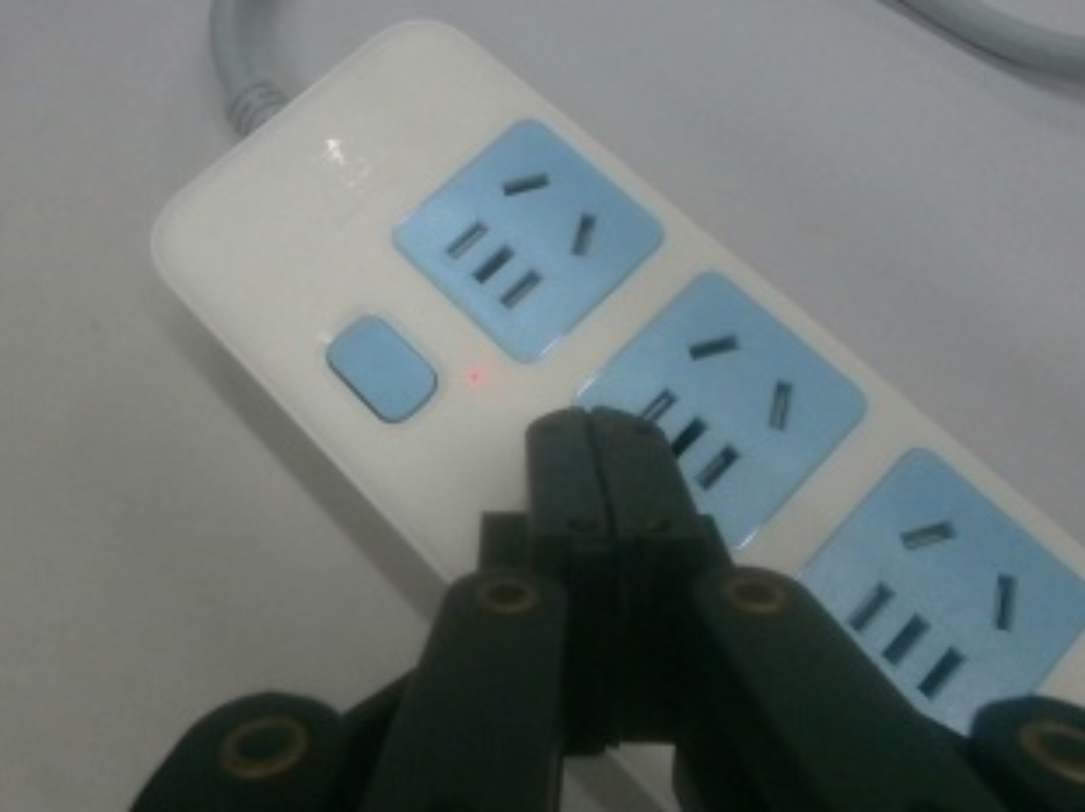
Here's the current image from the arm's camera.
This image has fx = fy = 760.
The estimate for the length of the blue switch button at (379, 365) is 1.7 centimeters.
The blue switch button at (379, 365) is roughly 1.1 centimeters across.
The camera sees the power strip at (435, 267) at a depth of 12.5 centimeters.
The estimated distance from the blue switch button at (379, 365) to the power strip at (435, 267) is 1.9 centimeters.
